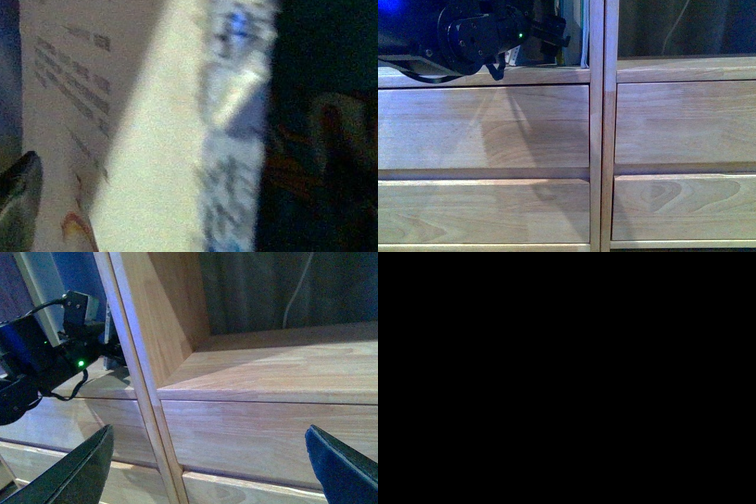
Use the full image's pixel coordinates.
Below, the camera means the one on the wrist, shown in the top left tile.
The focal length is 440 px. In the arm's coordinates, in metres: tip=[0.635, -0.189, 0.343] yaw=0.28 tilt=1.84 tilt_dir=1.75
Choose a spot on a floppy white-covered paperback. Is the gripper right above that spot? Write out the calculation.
Floppy white-covered paperback: at (122, 29)
Spot straight below the gripper: (179, 170)
Error right in the picture: about -0.001 m
Error up in the picture: about -0.018 m, after correcting for the viewing angle (in raw pixels, the point is above the landing spot)
Picture right, in the arm's axes = (cos(yaw), sin(yaw)) = (cos(0.28), sin(0.28)) = (0.961, 0.276)
Picture up, in the arm's axes = (-sin(yaw), cos(yaw)) = (-0.276, 0.961)
Move = error right * picture right + error up * picture up = -0.001 * (0.961, 0.276) + (-0.018) * (-0.276, 0.961) = (0.004, -0.018) m
Goal = tip + move = (0.635, -0.189) + (0.004, -0.018) = (0.639, -0.207) m
Length of the move = sqrt(0.004^2 + (-0.018)^2) = 0.018 m
Lined up (within 0.02 m)? 0.018 < 0.02, so yes
